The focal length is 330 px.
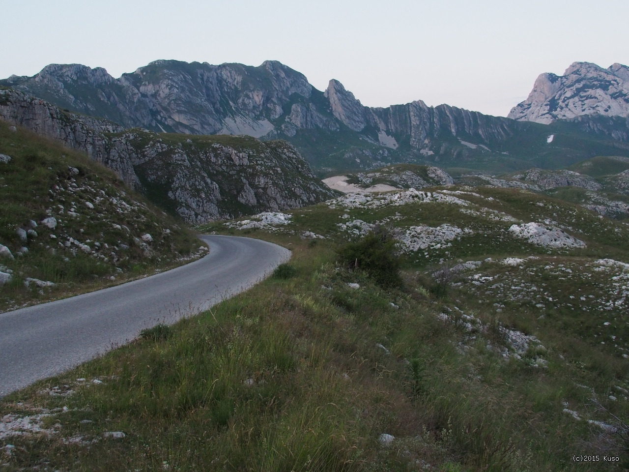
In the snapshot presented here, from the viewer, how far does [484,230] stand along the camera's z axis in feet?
128

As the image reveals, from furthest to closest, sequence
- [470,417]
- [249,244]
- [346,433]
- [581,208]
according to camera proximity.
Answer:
1. [581,208]
2. [249,244]
3. [470,417]
4. [346,433]

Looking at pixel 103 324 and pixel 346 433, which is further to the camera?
pixel 103 324

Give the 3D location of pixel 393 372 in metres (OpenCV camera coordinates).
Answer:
(1.58, 2.73, 6.57)

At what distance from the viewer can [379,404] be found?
469 centimetres

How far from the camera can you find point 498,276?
84.5 ft

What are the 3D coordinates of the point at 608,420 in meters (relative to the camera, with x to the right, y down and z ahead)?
(7.27, 4.57, 8.13)

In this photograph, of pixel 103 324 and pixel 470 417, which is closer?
pixel 470 417

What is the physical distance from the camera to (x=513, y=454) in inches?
182

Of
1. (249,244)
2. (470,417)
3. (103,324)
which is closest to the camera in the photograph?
(470,417)

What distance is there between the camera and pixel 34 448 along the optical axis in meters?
3.16

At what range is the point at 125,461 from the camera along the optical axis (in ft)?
10.1

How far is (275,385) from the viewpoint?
480 cm

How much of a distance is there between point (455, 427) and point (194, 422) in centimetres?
386

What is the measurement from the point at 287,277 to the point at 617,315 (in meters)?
19.4

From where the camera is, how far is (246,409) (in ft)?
13.8

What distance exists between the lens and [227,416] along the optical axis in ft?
13.6

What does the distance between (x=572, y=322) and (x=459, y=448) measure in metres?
19.2

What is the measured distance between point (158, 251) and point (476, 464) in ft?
60.5

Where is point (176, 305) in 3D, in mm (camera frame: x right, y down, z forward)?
(-4175, 2099, 9914)

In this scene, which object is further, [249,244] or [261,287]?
[249,244]

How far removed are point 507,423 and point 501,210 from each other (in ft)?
158

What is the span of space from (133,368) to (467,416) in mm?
5381
